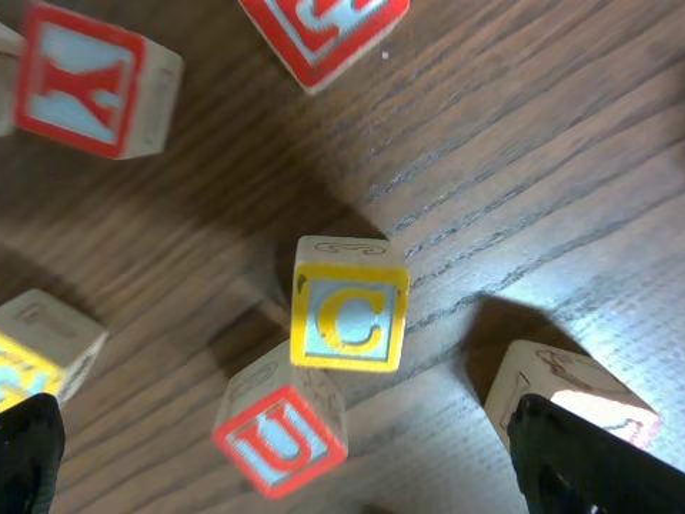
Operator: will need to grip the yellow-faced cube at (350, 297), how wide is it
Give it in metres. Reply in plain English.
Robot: It measures about 0.029m.
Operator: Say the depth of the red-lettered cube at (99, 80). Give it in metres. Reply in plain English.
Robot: Its depth is about 0.111m.
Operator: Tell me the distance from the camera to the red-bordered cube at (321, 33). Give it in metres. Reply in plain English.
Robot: I'd estimate 0.105m.
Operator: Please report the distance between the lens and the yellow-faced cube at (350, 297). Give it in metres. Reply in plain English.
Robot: Roughly 0.121m.
